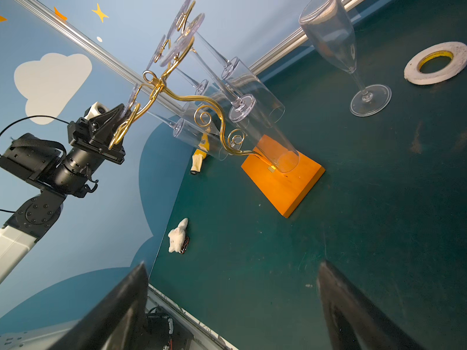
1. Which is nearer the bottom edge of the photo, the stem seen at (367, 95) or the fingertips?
The fingertips are closer to the bottom edge than the stem seen at (367, 95).
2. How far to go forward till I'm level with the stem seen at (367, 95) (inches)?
Looks like 12.9 in.
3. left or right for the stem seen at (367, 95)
Right, I think.
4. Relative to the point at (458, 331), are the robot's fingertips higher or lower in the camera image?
In the camera image, the robot's fingertips appear higher than the point at (458, 331).
